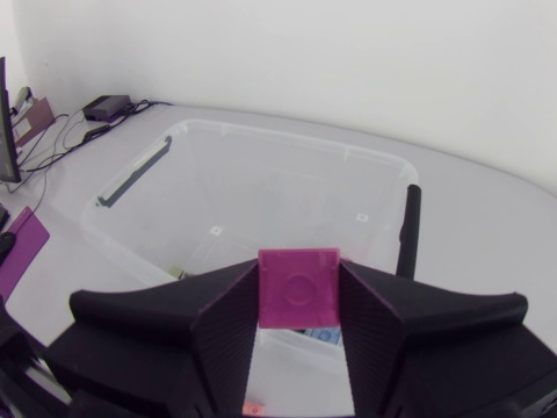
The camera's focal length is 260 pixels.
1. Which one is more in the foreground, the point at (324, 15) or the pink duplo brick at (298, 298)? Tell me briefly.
The pink duplo brick at (298, 298) is closer to the camera.
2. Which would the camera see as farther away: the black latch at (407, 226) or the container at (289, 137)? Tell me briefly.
The container is further away.
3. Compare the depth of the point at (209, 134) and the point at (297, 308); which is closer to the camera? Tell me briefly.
Should be the point at (297, 308).
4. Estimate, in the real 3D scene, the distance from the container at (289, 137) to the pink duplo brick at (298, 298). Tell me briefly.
My estimate is 19.8 centimetres.
